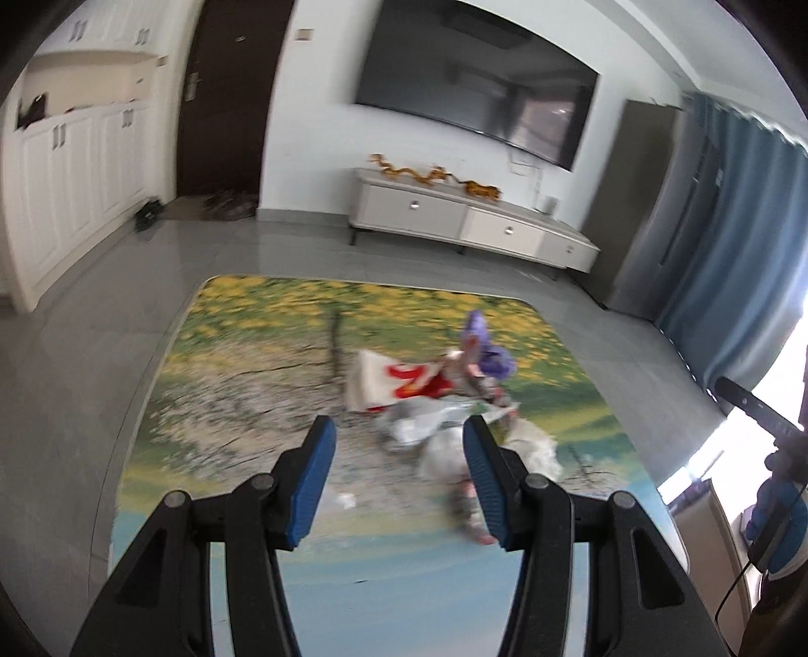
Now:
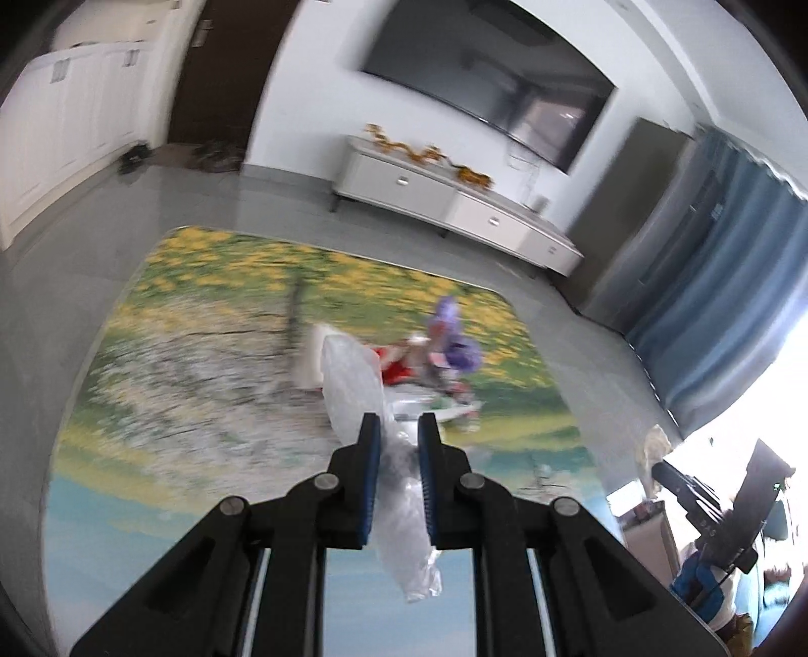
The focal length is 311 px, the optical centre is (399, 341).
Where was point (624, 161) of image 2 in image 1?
[622, 147]
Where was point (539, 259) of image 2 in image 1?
[558, 260]
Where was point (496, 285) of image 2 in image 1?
[520, 293]
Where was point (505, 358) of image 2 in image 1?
[537, 360]
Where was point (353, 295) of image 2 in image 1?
[387, 322]
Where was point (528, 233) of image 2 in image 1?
[543, 236]
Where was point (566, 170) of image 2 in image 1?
[569, 166]
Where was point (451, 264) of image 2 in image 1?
[473, 279]
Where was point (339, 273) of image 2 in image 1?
[371, 303]
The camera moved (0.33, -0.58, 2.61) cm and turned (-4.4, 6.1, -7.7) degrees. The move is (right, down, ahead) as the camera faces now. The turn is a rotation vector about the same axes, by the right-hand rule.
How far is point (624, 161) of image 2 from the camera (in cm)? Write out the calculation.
In image 1: (622, 147)
Lens distortion: too large to triangulate
Depth by eye ≈ 162.4 cm
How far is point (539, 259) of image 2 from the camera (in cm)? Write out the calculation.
In image 1: (558, 260)
Lens distortion: too large to triangulate
Depth by eye ≈ 202.0 cm
